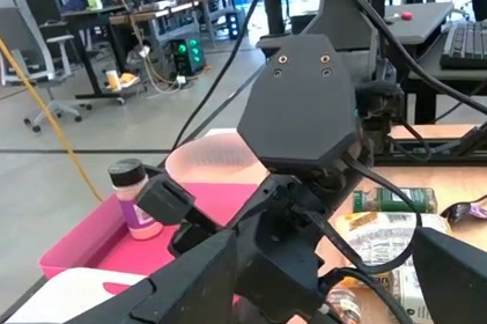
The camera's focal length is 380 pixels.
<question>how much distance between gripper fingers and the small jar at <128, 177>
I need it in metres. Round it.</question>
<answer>0.45</answer>
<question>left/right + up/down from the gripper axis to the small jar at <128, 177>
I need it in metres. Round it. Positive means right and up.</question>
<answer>(-0.22, -0.12)</answer>
